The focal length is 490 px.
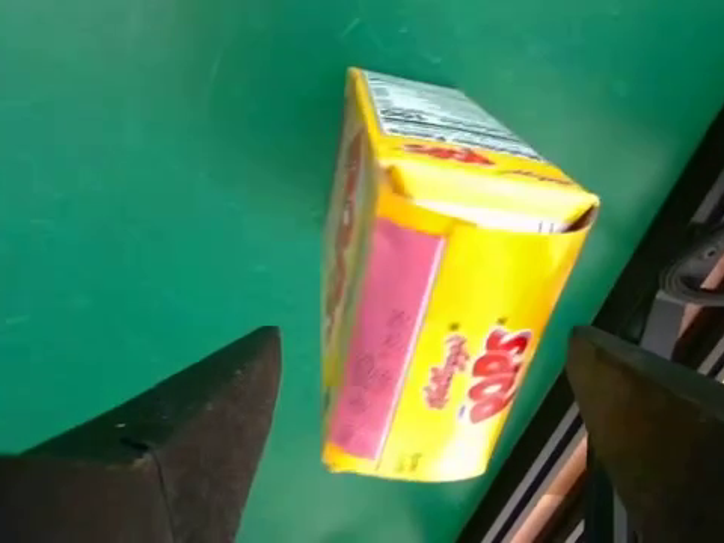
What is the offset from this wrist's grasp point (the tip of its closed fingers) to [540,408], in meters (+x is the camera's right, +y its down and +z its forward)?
(0.080, 0.055, 0.151)

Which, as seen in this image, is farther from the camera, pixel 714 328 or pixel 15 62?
pixel 714 328

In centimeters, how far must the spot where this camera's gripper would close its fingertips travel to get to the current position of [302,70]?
12.7

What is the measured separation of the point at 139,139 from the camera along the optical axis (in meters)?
0.20

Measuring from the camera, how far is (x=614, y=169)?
19.7 cm

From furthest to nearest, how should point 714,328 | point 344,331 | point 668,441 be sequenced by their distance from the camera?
point 714,328, point 344,331, point 668,441

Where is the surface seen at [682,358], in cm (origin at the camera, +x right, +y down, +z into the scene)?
(15.2, 4.1, 22.4)

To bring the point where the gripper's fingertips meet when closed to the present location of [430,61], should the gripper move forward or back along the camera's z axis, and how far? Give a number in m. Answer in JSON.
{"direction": "forward", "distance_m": 0.073}

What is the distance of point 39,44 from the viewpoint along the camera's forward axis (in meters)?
0.19

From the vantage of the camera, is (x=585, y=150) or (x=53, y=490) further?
(x=585, y=150)

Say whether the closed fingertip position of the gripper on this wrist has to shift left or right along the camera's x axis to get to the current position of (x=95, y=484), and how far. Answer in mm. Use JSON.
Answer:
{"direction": "left", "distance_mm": 43}

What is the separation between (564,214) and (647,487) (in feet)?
0.15

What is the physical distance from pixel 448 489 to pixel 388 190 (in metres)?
0.28

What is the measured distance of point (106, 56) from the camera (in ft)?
0.61

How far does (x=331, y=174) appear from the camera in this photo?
0.671 ft

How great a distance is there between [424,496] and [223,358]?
0.859 feet

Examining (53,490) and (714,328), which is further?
(714,328)

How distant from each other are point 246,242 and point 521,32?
0.14 meters

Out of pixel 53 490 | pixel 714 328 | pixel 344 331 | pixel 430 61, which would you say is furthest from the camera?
pixel 714 328

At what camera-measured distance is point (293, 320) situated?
0.24m

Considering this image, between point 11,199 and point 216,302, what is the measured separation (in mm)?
97

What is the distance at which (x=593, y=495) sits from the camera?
0.21m

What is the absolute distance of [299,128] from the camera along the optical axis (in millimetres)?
197

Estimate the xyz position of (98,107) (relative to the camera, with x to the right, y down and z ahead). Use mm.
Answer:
(-103, -64, 197)

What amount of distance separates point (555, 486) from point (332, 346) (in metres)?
0.23

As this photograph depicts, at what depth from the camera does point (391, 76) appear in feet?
0.60

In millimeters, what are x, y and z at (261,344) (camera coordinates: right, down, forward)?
(-19, 14, 97)
